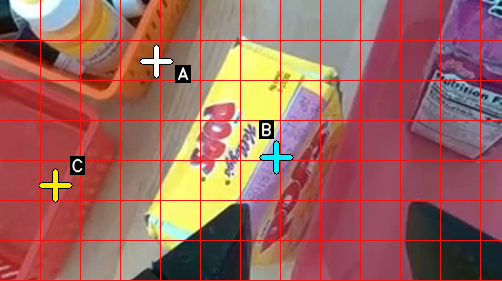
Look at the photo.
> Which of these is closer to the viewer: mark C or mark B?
mark B
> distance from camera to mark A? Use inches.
approximately 11.8 inches
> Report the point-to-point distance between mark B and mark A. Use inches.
approximately 6.4 inches
